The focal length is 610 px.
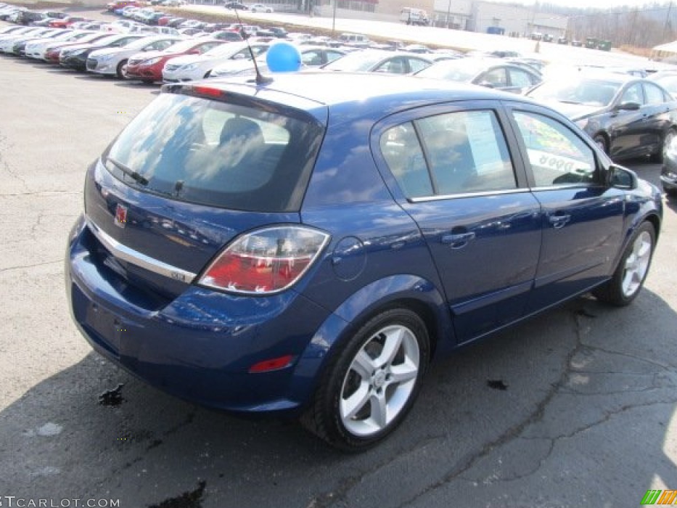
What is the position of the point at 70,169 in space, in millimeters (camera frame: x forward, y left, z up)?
(7939, 3511, 1107)

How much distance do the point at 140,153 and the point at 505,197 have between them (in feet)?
6.48

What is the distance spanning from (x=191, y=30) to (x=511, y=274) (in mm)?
49316

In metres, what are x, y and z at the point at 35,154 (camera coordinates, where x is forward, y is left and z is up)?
(8.67, 4.33, 1.42)

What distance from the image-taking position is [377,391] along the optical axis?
2.93 metres

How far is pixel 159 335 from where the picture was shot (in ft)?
8.23

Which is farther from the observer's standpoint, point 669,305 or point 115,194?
point 669,305

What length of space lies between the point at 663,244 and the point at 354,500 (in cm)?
548

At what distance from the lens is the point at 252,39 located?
84.9 feet

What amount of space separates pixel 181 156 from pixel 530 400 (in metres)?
2.35

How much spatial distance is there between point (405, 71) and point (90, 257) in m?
13.2

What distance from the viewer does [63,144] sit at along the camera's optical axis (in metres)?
9.51

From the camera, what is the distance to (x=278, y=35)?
39.8 metres

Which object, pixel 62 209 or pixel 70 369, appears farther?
pixel 62 209

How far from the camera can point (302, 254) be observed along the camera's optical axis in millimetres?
2490

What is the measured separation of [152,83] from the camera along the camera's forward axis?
2009cm

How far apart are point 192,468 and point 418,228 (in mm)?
1507

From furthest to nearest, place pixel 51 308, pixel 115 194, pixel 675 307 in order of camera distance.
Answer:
pixel 675 307
pixel 51 308
pixel 115 194

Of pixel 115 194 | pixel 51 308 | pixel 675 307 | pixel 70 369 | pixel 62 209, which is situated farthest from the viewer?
pixel 62 209

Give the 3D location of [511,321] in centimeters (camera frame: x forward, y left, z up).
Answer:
(364, -104, -41)

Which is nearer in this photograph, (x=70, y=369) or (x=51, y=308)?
(x=70, y=369)

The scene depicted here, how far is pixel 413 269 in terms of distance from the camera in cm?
286

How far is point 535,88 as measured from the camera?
1058cm
